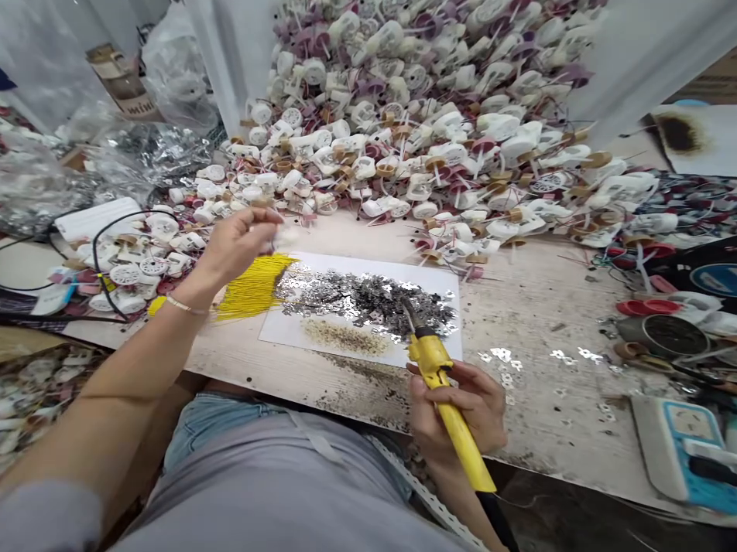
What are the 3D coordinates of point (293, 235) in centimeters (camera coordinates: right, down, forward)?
(-13.4, -9.9, 42.6)

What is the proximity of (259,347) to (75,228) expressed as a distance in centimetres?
45.0

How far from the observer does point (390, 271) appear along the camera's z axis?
43.6 centimetres

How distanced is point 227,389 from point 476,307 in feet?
1.53

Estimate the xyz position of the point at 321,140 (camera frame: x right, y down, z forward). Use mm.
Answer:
(-82, -319, 421)

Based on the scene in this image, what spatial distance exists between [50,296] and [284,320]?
15.63 inches

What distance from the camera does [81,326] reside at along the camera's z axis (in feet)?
0.89

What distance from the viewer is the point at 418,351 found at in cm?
26.9

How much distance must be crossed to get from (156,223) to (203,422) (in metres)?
0.44

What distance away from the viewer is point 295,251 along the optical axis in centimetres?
41.5

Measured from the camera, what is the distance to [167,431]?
1.127 ft

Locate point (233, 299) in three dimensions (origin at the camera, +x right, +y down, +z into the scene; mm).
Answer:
(-212, 51, 346)

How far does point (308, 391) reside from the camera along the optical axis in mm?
316

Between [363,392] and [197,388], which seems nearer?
[363,392]

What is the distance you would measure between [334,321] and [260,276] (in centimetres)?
15.3

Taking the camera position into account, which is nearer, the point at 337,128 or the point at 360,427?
the point at 360,427

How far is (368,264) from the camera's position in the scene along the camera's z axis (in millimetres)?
434

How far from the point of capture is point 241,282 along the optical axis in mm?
360

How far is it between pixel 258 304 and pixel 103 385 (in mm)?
219

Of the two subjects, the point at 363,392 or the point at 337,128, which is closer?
the point at 363,392

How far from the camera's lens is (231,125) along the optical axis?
0.39 m
